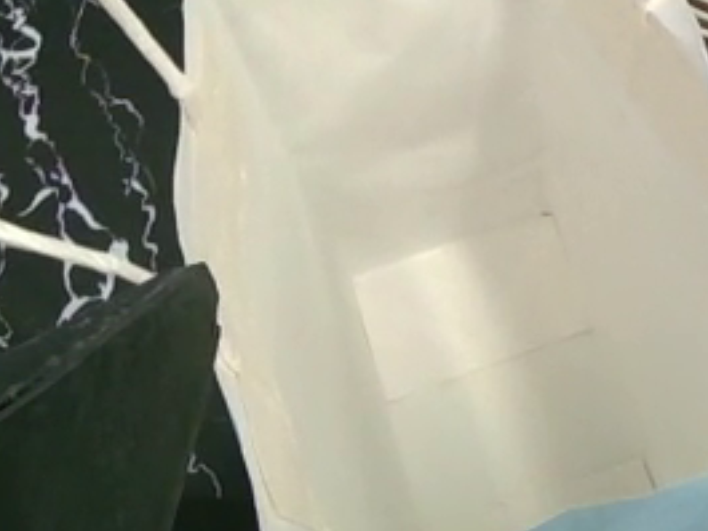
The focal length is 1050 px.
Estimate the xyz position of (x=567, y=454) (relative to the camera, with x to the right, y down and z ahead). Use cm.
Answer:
(10.2, 9.0, 49.4)

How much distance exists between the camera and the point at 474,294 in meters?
0.54

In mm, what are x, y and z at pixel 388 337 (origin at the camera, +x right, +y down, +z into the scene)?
(19, 36, 536)

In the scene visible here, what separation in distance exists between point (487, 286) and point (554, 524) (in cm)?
31.3

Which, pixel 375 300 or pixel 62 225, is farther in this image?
pixel 62 225

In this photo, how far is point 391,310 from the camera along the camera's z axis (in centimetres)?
54.1

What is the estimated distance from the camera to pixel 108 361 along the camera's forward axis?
11.9cm

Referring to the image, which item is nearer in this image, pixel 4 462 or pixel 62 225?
pixel 4 462

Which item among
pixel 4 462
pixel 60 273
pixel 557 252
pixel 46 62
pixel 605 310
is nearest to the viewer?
pixel 4 462

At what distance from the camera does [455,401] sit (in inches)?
20.30

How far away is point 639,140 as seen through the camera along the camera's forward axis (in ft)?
1.08

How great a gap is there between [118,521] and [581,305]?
0.42 metres

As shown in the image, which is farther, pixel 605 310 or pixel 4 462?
pixel 605 310

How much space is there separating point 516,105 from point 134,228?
9.83 inches

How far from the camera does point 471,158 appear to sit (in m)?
0.47

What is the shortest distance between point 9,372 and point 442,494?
40.8 centimetres

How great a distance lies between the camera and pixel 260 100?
39.4cm

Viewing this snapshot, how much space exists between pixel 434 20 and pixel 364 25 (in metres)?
0.03

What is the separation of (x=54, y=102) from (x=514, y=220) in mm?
288

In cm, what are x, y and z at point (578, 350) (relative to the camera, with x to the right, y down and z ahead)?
(11.1, 4.2, 51.2)

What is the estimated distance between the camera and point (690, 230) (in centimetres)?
30.5

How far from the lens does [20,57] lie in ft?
2.18

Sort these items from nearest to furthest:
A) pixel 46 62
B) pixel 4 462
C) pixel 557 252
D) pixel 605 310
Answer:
1. pixel 4 462
2. pixel 605 310
3. pixel 557 252
4. pixel 46 62
